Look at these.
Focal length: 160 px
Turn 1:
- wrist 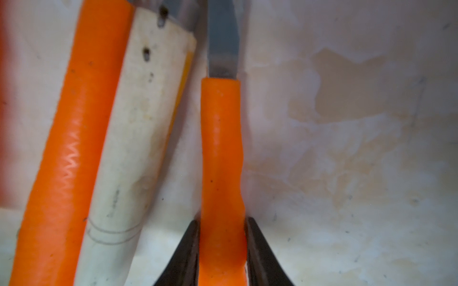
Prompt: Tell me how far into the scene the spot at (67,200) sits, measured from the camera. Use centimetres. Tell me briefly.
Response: Around 6.6 cm.

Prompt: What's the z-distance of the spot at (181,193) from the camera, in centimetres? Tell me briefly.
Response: Looks like 8.8 cm.

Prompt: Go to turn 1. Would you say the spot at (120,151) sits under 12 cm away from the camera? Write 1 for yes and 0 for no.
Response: 1

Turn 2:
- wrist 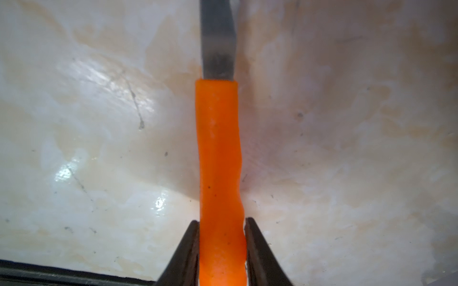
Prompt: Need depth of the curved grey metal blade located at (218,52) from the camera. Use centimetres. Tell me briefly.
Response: 6.6 cm.

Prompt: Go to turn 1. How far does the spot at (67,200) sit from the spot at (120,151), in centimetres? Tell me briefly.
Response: It comes to 3.2 cm.

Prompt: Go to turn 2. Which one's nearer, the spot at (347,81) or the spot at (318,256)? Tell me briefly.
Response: It's the spot at (347,81).

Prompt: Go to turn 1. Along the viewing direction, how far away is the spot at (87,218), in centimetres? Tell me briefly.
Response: Depth: 7.0 cm.

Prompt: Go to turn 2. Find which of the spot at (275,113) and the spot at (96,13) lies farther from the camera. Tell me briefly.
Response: I'd go with the spot at (275,113).

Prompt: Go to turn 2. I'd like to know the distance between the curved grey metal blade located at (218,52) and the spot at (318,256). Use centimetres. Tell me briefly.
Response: The distance is about 21.0 cm.

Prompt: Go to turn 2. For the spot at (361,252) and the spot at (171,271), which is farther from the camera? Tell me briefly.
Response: I think the spot at (361,252).

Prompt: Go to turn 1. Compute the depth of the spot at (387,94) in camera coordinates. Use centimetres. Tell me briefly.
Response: Approximately 7.3 cm.

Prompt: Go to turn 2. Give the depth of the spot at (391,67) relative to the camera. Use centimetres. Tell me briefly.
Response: 7.9 cm, roughly.

